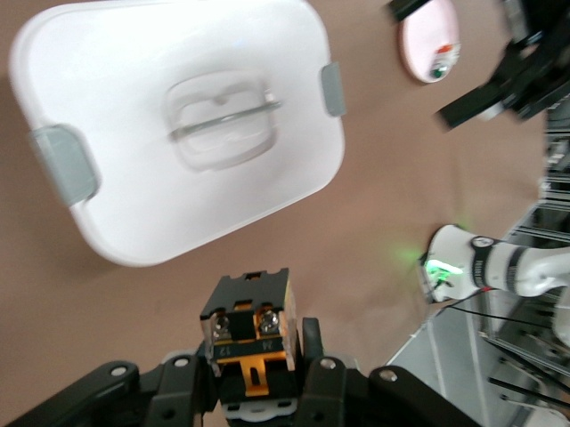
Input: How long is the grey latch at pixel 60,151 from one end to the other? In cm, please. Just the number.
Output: 6
